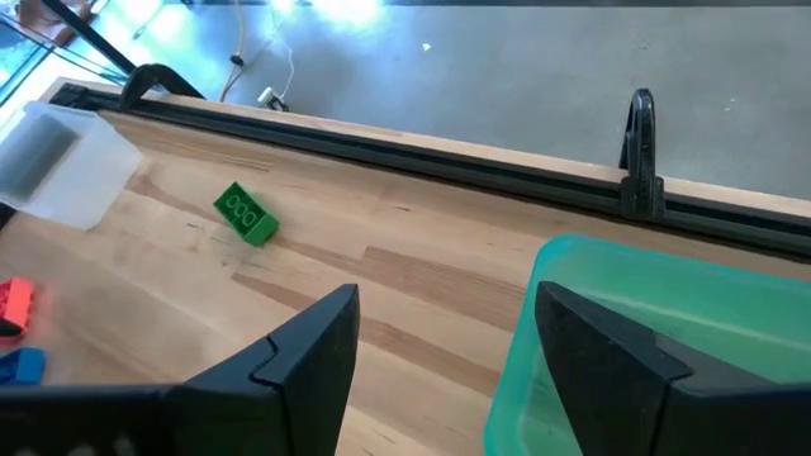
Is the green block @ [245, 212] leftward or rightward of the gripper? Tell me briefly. Left, that's it.
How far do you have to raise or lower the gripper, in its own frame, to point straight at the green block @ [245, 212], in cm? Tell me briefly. Go 6.3 cm down.
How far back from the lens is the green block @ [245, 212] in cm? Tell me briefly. 37.9 cm, roughly.
